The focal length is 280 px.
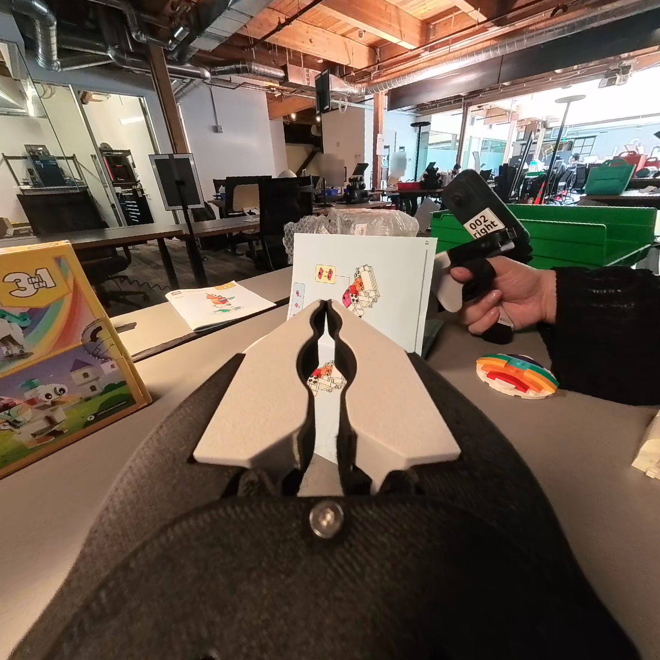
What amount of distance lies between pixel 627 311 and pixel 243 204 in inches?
106.51

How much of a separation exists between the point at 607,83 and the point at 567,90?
56.5cm

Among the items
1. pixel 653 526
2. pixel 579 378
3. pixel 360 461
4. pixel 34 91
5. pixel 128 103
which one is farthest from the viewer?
pixel 128 103

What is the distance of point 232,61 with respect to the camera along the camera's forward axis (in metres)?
4.656

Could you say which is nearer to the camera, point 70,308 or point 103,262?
point 70,308

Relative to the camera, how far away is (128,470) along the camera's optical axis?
61 mm

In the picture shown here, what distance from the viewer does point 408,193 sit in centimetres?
435.6

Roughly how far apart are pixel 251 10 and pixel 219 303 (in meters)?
4.232

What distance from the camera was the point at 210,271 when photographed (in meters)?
3.614

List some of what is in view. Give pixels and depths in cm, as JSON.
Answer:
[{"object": "white build", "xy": [648, 453], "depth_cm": 17.2}, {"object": "rainbow lego build", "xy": [514, 375], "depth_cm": 24.7}, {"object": "green bin", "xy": [571, 235], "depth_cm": 38.5}, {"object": "lego box", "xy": [61, 357], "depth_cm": 19.5}]

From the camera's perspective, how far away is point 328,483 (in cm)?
17.8

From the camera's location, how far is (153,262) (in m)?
4.146

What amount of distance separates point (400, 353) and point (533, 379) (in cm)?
21.4

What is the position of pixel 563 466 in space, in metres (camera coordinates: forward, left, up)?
(0.180, -0.151, -0.089)

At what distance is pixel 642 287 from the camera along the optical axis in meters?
0.245

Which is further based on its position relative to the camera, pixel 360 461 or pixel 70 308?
pixel 70 308

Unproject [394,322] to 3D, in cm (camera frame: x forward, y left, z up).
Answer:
(26.8, -6.2, 0.7)

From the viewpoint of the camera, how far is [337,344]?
10.6 cm
